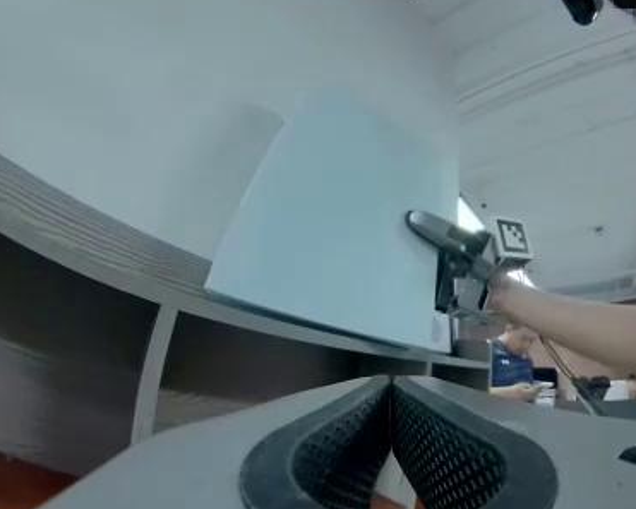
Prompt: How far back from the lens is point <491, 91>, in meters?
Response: Point <491, 91> sits about 1.257 meters away.

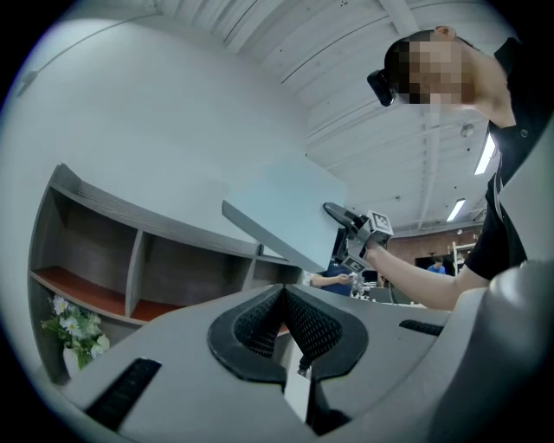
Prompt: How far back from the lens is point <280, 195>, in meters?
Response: Point <280, 195> sits about 0.295 meters away.

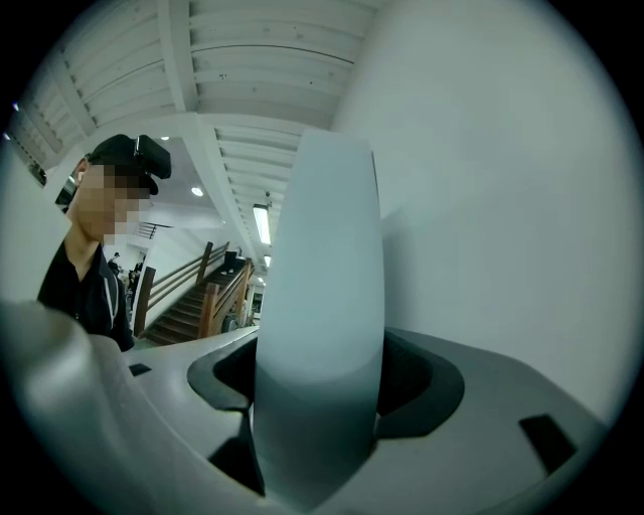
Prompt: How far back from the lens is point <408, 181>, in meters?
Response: Point <408, 181> sits about 0.157 meters away.

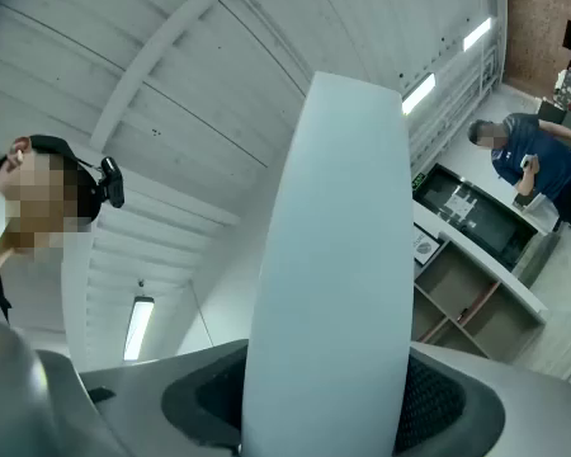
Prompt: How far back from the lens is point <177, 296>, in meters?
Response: Point <177, 296> sits about 2.237 meters away.

